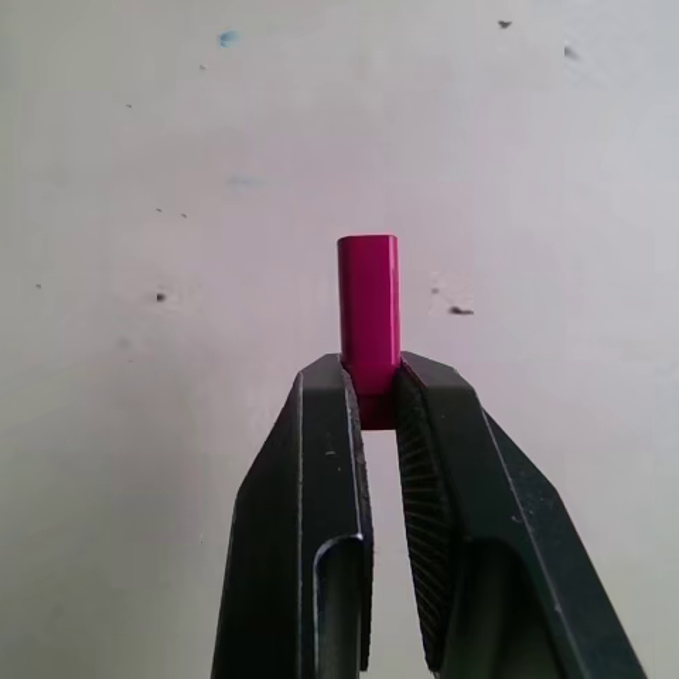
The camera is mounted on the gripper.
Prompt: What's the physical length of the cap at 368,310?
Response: 0.032 m end to end.

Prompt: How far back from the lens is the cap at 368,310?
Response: Looks like 0.094 m.

